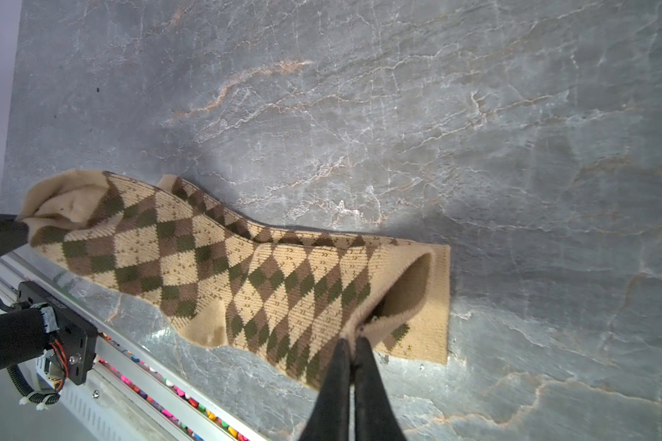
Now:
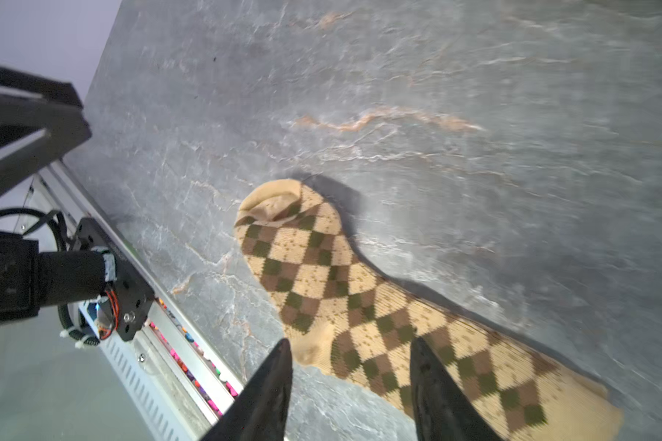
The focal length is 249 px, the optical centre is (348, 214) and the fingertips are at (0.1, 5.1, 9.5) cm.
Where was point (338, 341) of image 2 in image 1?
[228, 313]
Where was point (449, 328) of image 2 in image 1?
[309, 260]
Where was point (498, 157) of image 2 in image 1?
[328, 81]
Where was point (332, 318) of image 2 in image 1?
[217, 294]
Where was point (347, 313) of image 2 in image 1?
[229, 285]
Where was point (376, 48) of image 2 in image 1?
[218, 26]
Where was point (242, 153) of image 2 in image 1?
[137, 165]
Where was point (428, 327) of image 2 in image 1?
[293, 266]
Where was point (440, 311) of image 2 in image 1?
[299, 246]
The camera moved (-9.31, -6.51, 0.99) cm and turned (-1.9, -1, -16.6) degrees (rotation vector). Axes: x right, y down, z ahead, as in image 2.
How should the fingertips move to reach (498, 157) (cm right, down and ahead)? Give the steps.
Match in image 1: (328, 81)
Lens distortion: small
With the camera's turn undone = (328, 81) rotated by (1.9, 1, 16.6) degrees = (373, 71)
Disparity in x = 373 - 498 = -125 px
Pixels from centre = 373 - 348 = 25 px
Depth = (focal length * move right - pixels from centre * move ahead) / disparity = (249 * (-9.31) - 25 * 0.99) / (-125) = (-2318.19 - 24.75) / (-125) = -2342.94 / (-125) = 18.7 cm
Right of the camera ~ 11.2 cm
Down from the camera ~ -4.0 cm
Offset = (right, down, depth) - fingertips = (11.2, -4.0, 18.7) - (0.1, 5.1, 9.5) = (11.1, -9.1, 9.2) cm
Between the fingers? no
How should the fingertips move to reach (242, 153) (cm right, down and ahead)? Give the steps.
Match in image 1: (137, 165)
Lens distortion: small
With the camera's turn undone = (137, 165) rotated by (1.9, 1, 16.6) degrees = (166, 100)
Disparity in x = 166 - 242 = -76 px
Pixels from centre = 166 - 348 = -182 px
Depth = (focal length * move right - pixels from centre * move ahead) / disparity = (249 * (-9.31) - (-182) * 0.99) / (-76) = (-2318.19 - (-180.18)) / (-76) = -2138.01 / (-76) = 28.1 cm
Right of the camera ~ -12.1 cm
Down from the camera ~ -6.4 cm
Offset = (right, down, depth) - fingertips = (-12.1, -6.4, 28.1) - (0.1, 5.1, 9.5) = (-12.2, -11.5, 18.6) cm
Between the fingers? no
